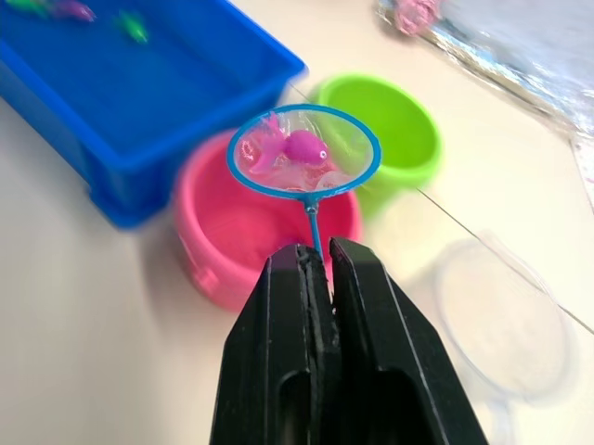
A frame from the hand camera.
measured depth of the spot at pixel (316, 203): 18 cm
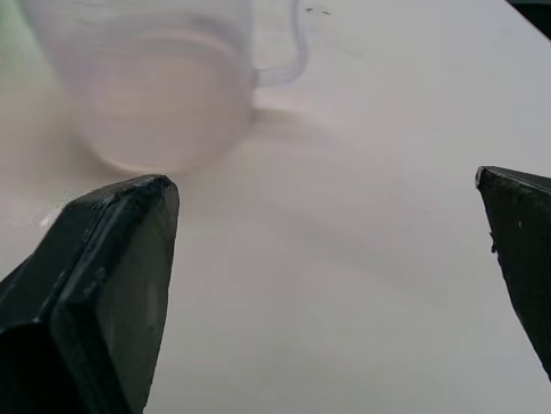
measured depth of the spot at pixel (116, 272): 6 cm
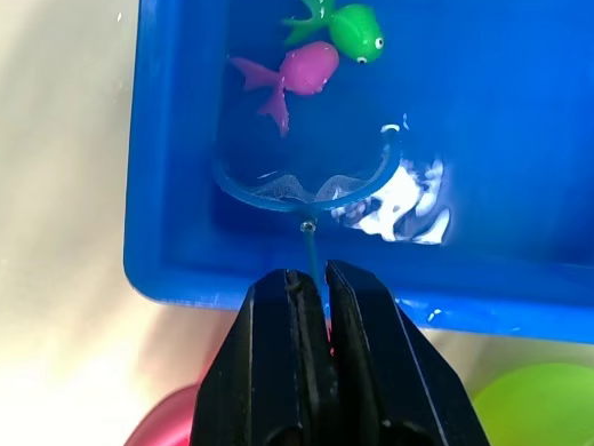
measured depth of the green fish at (348, 25): 18 cm
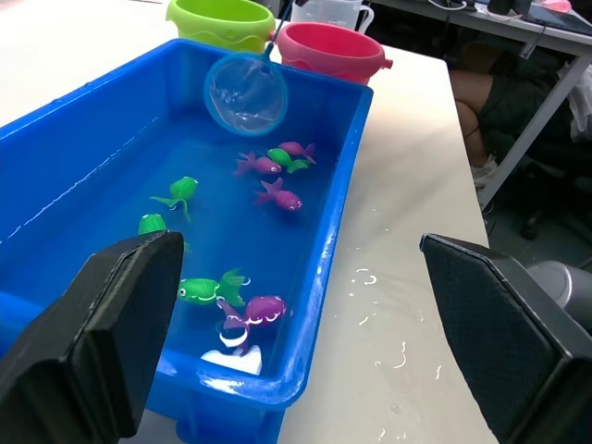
measured depth of the spot at pixel (457, 253): 8 cm
